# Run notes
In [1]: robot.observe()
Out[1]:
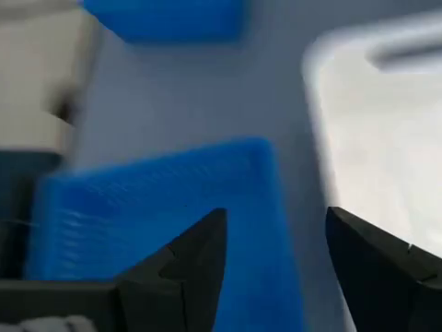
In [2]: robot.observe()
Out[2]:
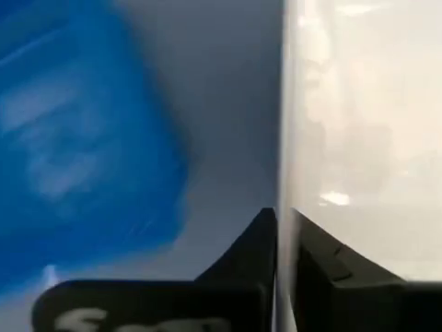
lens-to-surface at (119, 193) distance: 17 centimetres
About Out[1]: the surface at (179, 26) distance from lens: 28 centimetres
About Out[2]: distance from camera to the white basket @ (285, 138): 14 centimetres
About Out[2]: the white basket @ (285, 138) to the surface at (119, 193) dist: 9 centimetres
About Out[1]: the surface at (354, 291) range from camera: 8 centimetres
